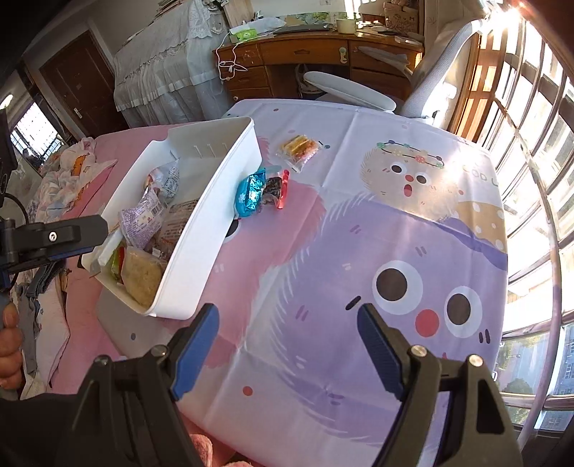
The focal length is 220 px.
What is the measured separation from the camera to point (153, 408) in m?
0.042

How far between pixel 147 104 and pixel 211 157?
5.746 ft

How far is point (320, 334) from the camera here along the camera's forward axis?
235 millimetres

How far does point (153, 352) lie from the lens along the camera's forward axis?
66 mm

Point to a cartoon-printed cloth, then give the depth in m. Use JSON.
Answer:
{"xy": [358, 252], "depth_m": 0.268}

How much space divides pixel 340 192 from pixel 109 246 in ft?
1.171

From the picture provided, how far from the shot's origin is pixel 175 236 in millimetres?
266

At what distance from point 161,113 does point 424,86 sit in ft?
6.185

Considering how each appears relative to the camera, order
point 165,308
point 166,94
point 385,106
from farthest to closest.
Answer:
point 166,94, point 385,106, point 165,308

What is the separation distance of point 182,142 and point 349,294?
1.396 ft

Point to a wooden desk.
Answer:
(304, 54)

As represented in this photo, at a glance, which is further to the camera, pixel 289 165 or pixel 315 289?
pixel 289 165

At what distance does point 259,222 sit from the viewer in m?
0.314

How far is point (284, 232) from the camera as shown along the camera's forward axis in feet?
0.983

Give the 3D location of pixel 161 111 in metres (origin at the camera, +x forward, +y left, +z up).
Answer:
(1.357, 1.061, 1.143)

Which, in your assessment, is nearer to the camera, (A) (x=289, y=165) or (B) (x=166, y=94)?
(A) (x=289, y=165)

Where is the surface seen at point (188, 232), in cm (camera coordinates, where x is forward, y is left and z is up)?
(22.7, 11.1, 1.7)

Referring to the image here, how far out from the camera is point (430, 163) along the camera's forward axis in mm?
307

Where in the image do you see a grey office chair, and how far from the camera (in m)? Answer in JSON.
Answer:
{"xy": [351, 93], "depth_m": 0.401}

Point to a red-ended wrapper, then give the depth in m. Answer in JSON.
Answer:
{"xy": [277, 189], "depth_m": 0.311}

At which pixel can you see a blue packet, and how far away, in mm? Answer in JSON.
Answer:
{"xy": [251, 195], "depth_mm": 292}

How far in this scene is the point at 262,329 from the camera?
24.8 centimetres
